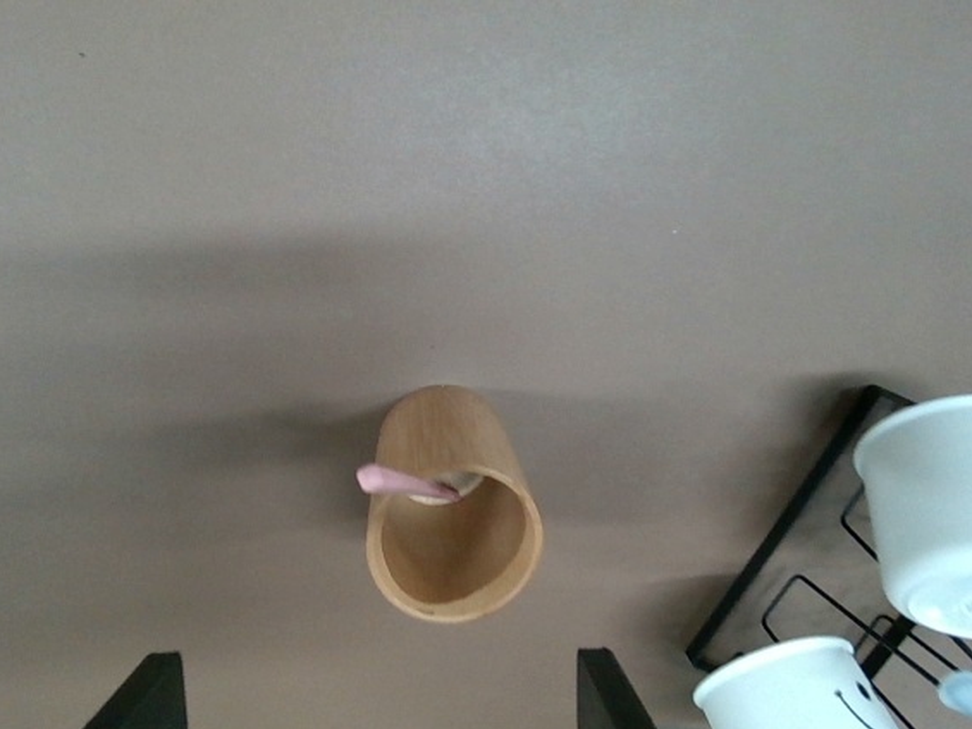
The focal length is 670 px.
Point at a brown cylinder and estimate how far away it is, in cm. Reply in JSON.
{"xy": [456, 525], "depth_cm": 38.7}
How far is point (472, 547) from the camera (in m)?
0.35
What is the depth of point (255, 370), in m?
0.40
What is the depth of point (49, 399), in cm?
40.1
